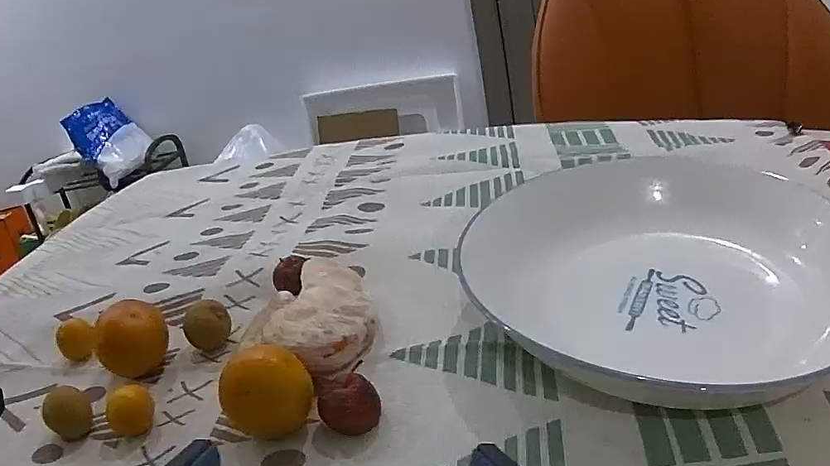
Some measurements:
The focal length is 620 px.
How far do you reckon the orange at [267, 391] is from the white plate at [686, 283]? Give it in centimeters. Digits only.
21

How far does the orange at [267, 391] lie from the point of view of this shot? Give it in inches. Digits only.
10

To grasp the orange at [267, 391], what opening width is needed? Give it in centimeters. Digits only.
4

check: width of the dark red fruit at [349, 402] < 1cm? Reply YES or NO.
NO.

